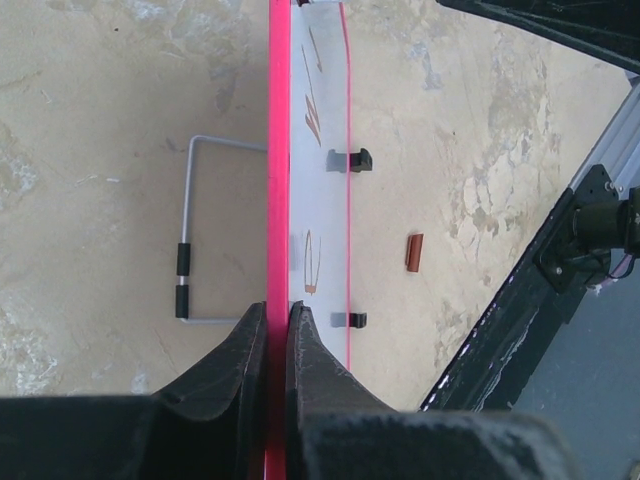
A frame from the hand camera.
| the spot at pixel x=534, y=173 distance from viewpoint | 57.3 cm |
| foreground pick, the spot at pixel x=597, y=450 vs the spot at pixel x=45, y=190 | The spot at pixel x=45, y=190 |
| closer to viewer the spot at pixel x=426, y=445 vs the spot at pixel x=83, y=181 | The spot at pixel x=426, y=445 |
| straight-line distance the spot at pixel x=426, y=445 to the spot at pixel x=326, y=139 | 19.4 cm |
